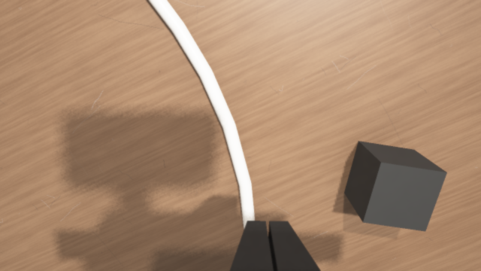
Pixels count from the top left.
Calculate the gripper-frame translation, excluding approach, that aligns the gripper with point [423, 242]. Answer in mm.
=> Right by 90 millimetres, down by 47 millimetres
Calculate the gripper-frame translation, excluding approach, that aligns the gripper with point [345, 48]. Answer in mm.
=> Right by 39 millimetres, up by 54 millimetres
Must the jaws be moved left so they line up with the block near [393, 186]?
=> Nope
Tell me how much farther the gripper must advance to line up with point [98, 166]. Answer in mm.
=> 66 millimetres
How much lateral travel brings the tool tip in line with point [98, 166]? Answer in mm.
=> Left by 78 millimetres
